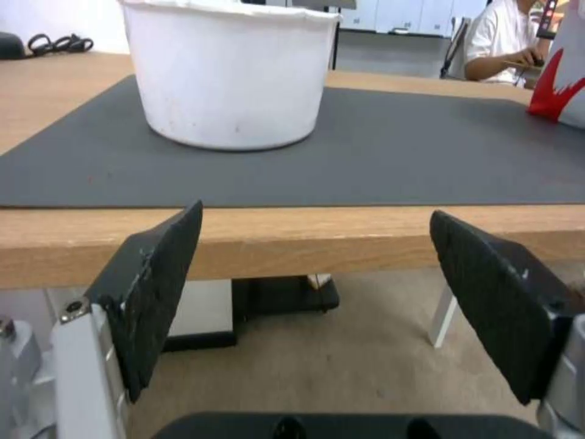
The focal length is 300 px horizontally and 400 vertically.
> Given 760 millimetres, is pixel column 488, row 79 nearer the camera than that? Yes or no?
No.
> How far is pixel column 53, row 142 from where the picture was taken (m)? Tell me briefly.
Pixel column 53, row 142 sits 0.271 metres from the camera.
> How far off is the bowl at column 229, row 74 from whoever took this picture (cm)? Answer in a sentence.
The bowl at column 229, row 74 is at a depth of 25.1 centimetres.
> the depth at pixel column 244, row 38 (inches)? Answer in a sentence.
From the lens, pixel column 244, row 38 is about 9.5 inches away.
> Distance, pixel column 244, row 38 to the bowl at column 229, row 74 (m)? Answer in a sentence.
Between pixel column 244, row 38 and the bowl at column 229, row 74, the distance is 0.025 metres.
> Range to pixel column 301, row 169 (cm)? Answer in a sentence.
The range from the camera to pixel column 301, row 169 is 28.3 centimetres.
